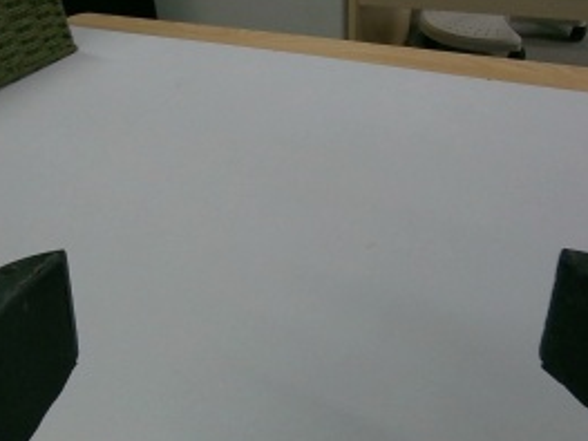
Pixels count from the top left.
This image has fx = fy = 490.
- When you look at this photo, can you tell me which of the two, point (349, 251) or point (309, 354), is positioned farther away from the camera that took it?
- Point (349, 251)
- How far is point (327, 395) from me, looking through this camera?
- About 0.196 meters
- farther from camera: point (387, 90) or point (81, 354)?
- Point (387, 90)
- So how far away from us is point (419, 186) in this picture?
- About 0.298 meters
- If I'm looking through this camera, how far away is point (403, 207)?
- About 0.285 meters
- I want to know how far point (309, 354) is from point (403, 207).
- About 0.114 meters
